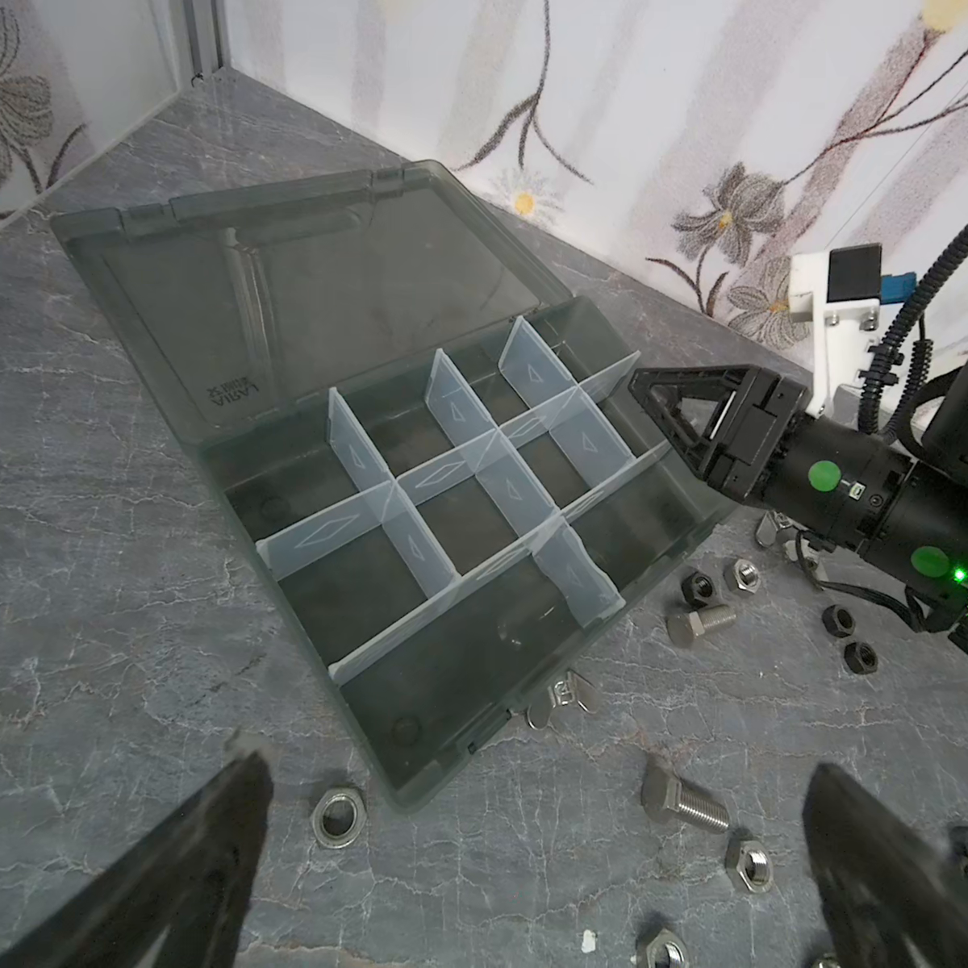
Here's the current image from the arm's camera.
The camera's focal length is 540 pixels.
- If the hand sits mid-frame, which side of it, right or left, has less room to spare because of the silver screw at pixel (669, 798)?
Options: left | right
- right
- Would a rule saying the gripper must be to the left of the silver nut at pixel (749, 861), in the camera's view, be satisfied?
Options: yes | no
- yes
